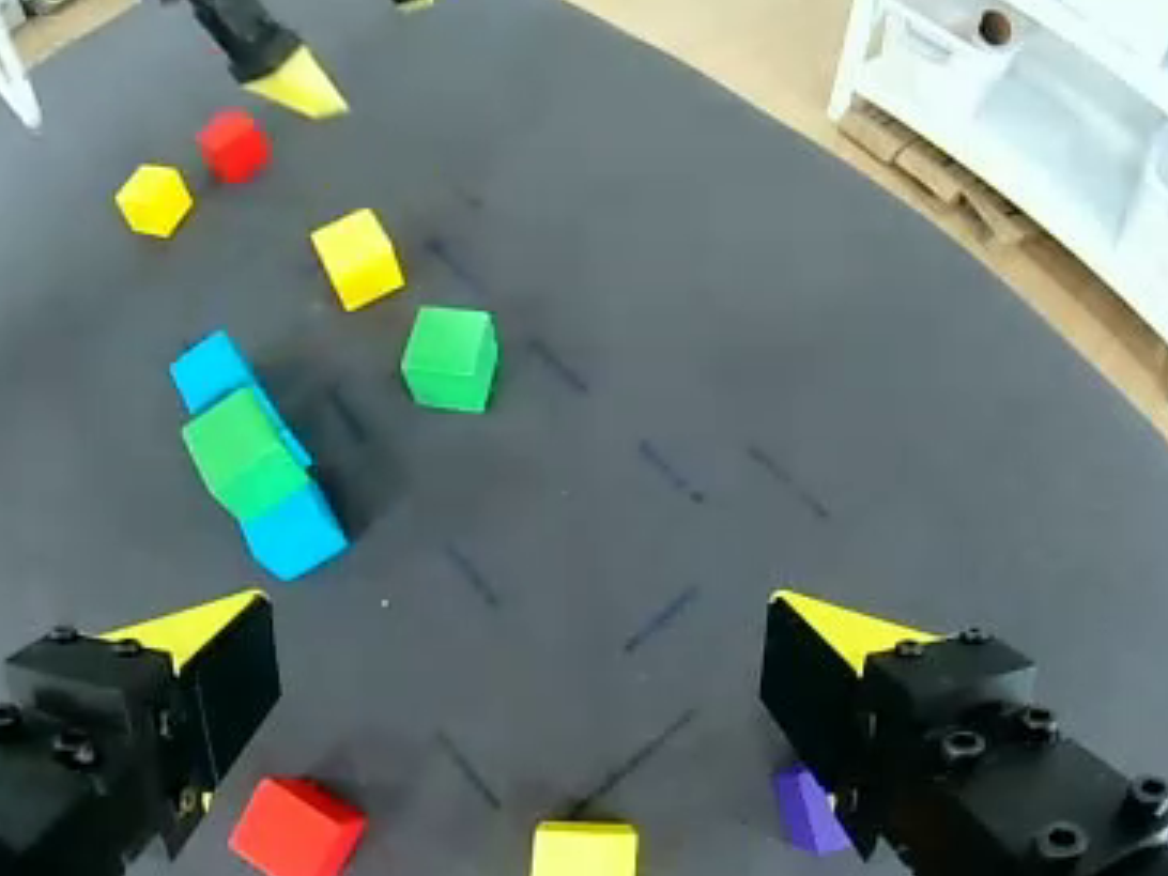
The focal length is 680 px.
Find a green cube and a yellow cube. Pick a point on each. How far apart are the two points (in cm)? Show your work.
Green cube: pixel (454, 354), depth ≈ 26.1 cm
Yellow cube: pixel (582, 861), depth ≈ 15.9 cm
Difference in the image plane ≈ 15.5 cm
Depth difference = 26.1 - 15.9 = 10.2 cm
Distance = √(difference in the image plane² + depth difference²) = √(15.5² + 10.2²) = 18.6 cm
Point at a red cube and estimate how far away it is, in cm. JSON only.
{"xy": [300, 835], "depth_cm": 16.3}
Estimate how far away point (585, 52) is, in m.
0.423
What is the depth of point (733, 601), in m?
0.230
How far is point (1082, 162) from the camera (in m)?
1.183
